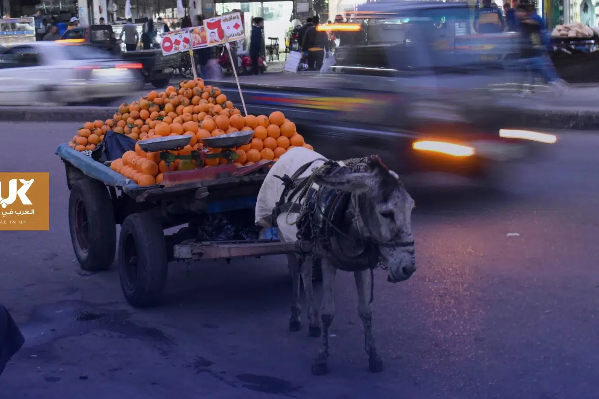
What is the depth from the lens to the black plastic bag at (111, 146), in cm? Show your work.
Opposite edges: (93, 150), (133, 150)
Physical span across the line of sight ≈ 32.9 cm
Span in pixels = 133 - 93 = 40 px
Focal length ≈ 830 px
Distance from the camera = focal length * physical span / span in pixels = 830 * 32.9 / 40 = 682.7 cm
